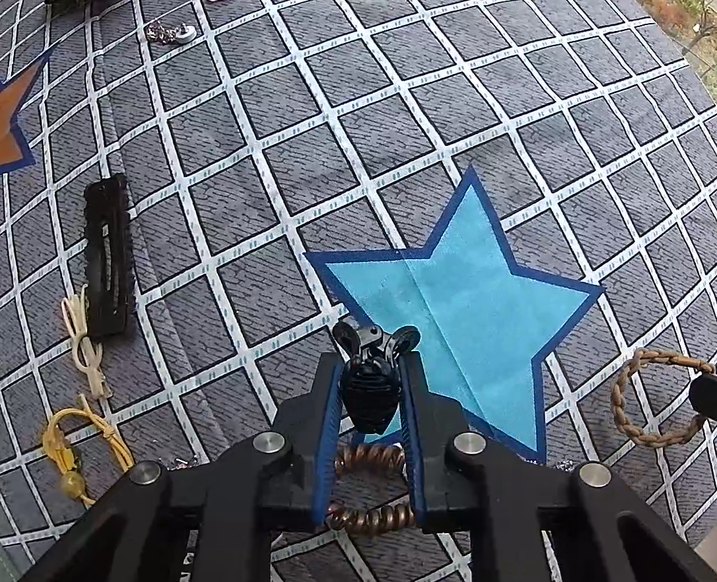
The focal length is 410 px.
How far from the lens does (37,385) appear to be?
0.163 m

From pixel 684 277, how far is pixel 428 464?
201mm

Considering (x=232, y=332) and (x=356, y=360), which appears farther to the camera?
(x=232, y=332)

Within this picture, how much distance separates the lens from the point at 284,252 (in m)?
0.176

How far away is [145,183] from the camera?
0.178 metres

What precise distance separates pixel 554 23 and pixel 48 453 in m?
0.390

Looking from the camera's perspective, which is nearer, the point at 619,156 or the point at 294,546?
the point at 294,546

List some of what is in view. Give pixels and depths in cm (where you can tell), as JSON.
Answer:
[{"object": "ring", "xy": [640, 403]}, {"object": "black barrette", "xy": [105, 258], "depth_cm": 16.9}, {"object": "light blue star", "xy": [467, 305], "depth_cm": 17.3}]

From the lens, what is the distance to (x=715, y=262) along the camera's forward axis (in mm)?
178

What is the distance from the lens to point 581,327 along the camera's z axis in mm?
172

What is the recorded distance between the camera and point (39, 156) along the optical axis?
0.181 m

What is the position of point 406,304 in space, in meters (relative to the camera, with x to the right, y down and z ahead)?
(0.020, 0.006, 0.173)

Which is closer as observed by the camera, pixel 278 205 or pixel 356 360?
pixel 356 360

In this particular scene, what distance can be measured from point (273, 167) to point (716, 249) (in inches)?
10.42

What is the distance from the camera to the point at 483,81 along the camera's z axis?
0.626 feet

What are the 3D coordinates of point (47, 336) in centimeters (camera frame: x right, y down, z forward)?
(-16.2, 2.7, 16.6)

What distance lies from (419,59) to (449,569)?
259mm

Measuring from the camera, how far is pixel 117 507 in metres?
0.058
